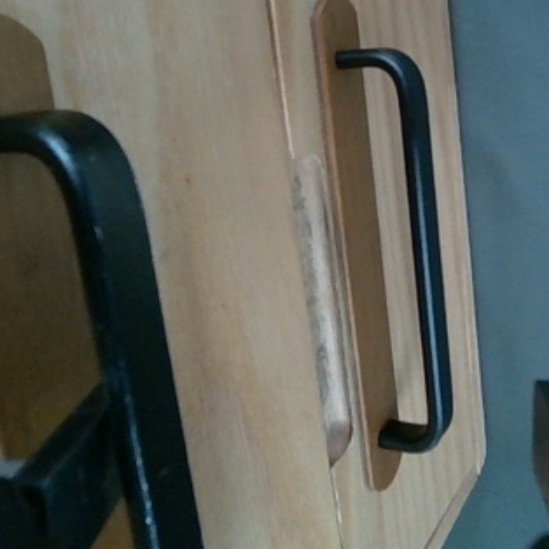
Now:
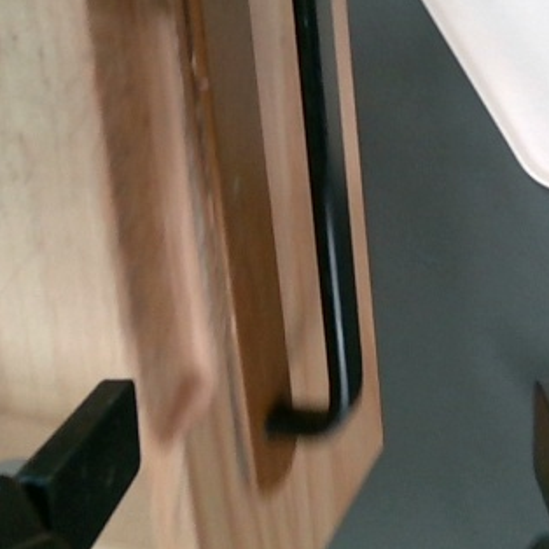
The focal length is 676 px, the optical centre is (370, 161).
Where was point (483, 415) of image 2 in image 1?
out of view
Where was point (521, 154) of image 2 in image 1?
out of view
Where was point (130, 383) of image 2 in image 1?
on the gripper
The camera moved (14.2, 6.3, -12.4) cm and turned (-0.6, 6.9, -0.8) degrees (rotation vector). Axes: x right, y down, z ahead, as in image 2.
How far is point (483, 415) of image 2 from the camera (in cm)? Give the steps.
In image 1: out of view, so can't triangulate
Depth ≈ 49.6 cm
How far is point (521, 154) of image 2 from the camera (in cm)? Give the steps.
In image 1: out of view, so can't triangulate
Depth ≈ 43.7 cm
